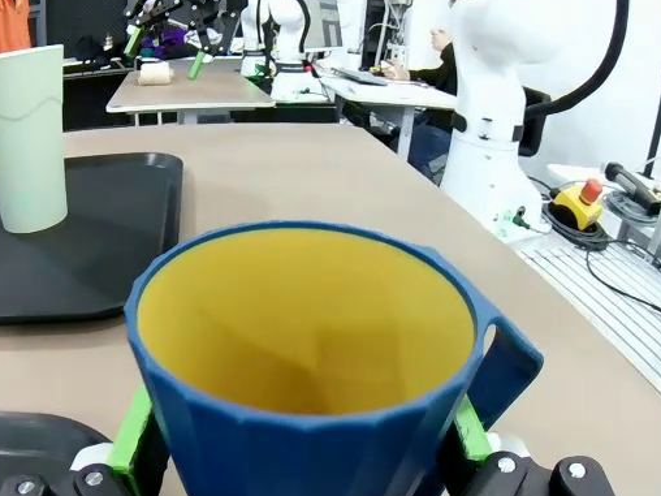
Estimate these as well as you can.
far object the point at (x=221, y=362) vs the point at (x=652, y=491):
the point at (x=652, y=491)
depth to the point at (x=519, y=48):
59 cm
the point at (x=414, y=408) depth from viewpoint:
7 cm
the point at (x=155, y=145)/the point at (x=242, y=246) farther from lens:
the point at (x=155, y=145)
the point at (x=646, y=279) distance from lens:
69 cm
